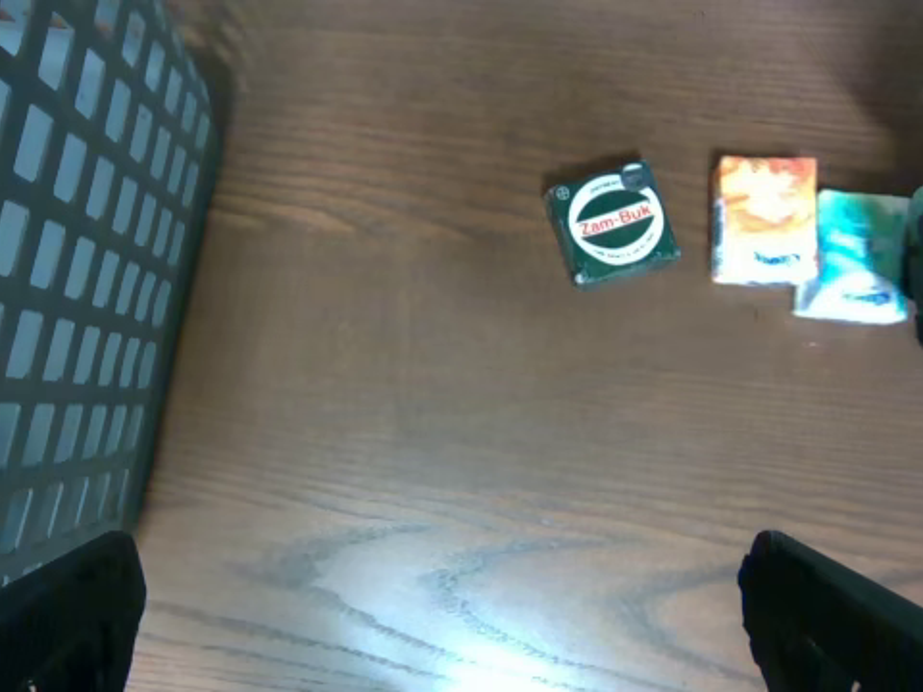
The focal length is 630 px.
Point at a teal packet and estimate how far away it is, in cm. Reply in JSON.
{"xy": [850, 295], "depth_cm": 35.6}
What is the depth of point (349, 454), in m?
0.389
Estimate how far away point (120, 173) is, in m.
0.283
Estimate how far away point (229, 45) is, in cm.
42.9
